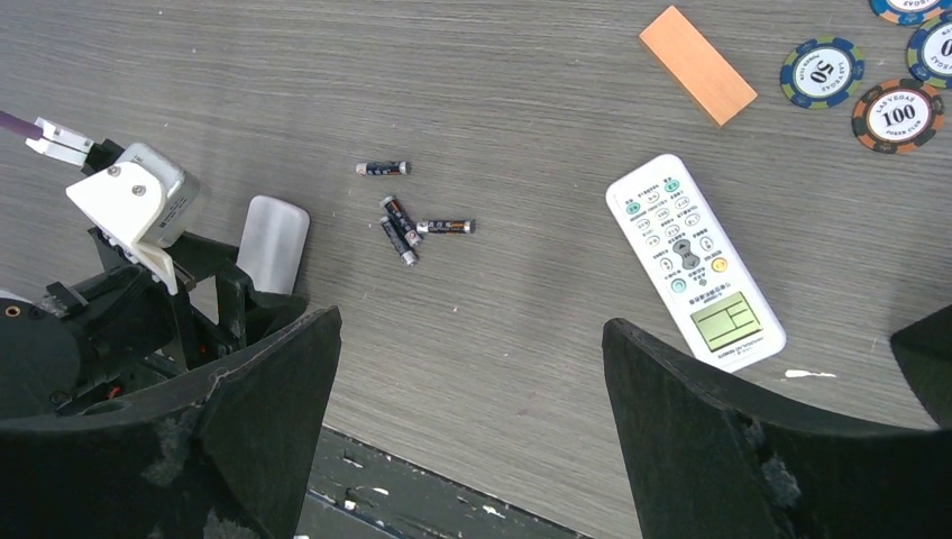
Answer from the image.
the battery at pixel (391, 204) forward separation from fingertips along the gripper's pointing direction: 18.7 centimetres
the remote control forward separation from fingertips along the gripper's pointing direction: 10.0 centimetres
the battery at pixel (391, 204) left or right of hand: left
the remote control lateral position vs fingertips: right by 13.0 centimetres
